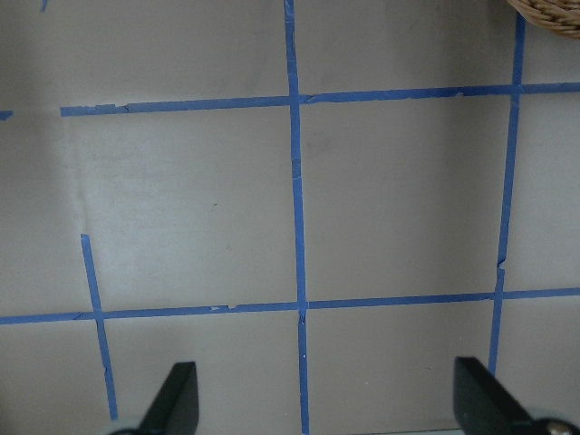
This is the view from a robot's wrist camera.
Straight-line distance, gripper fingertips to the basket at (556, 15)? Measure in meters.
About 0.373 m from the basket at (556, 15).
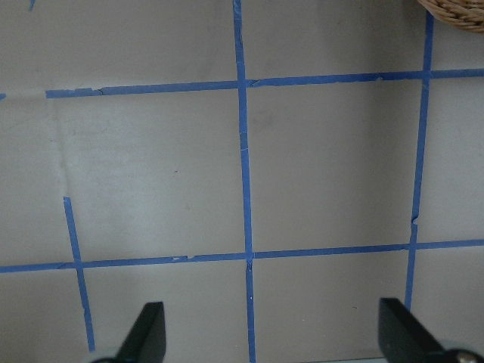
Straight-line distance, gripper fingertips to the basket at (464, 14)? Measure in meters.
About 0.374 m from the basket at (464, 14).
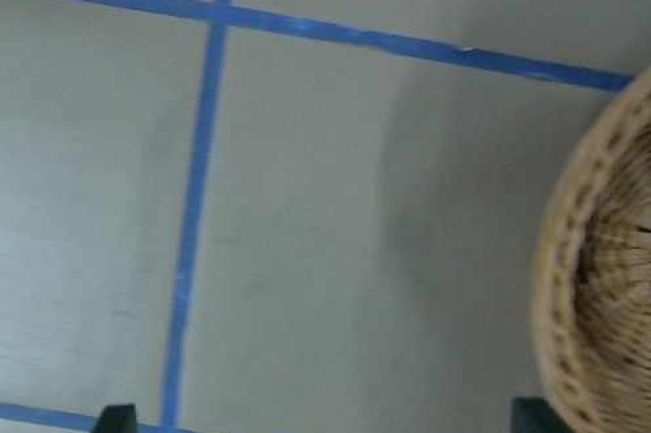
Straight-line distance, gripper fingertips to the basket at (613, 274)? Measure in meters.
About 0.248 m from the basket at (613, 274).
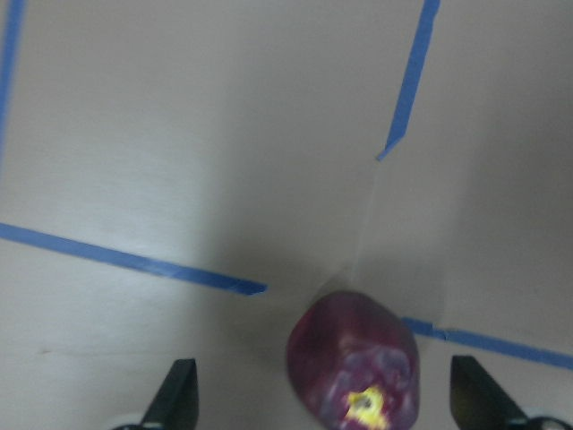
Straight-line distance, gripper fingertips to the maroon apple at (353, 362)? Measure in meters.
About 0.043 m from the maroon apple at (353, 362).
